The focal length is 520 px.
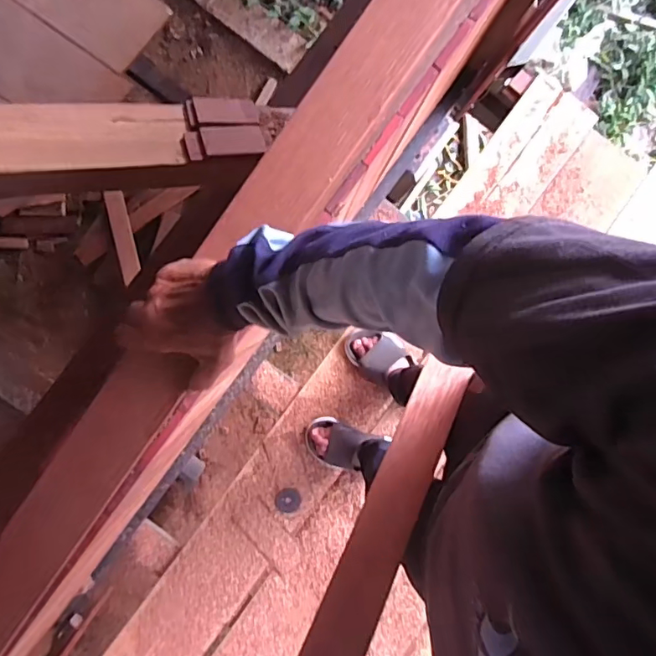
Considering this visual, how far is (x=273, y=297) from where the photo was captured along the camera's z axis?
0.39m

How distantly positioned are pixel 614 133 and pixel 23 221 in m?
2.37

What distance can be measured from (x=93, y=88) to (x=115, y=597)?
1.73m

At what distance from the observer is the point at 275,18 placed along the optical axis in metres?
2.00

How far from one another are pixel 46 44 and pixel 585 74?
6.512ft

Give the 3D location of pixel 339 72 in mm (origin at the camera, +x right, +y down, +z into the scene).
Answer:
(11, -243, 480)

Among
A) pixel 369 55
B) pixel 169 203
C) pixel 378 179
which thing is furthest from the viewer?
pixel 169 203

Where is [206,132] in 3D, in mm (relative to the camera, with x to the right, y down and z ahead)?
(-232, -375, 976)

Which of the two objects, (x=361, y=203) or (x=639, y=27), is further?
(x=639, y=27)

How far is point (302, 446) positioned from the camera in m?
1.28

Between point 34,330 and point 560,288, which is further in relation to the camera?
point 34,330

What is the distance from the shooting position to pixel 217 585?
128.3 cm

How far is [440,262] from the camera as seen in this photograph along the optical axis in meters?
0.28

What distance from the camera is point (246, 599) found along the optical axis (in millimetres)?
1291

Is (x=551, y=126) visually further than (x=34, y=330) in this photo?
No

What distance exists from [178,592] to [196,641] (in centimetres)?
12.4

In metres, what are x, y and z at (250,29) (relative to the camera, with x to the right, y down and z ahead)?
(-0.308, -1.179, 1.992)

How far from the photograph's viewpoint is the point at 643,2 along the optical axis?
2.02 metres

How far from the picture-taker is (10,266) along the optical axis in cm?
191.8

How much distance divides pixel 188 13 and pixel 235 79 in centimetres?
30.6

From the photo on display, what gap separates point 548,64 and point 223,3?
1.32 metres

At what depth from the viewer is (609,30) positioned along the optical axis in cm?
204.7

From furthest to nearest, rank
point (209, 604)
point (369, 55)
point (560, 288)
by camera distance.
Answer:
point (209, 604) > point (369, 55) > point (560, 288)
